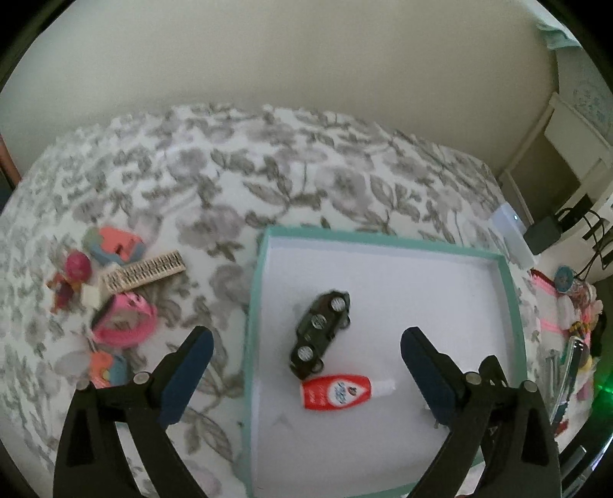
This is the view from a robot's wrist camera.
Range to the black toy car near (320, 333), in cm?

16.2 cm.

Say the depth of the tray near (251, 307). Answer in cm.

16.7 cm.

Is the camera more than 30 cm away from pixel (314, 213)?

No.

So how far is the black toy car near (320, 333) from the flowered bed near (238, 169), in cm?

22.3 cm.

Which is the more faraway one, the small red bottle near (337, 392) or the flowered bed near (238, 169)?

The flowered bed.

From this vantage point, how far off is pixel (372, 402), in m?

0.167 m.

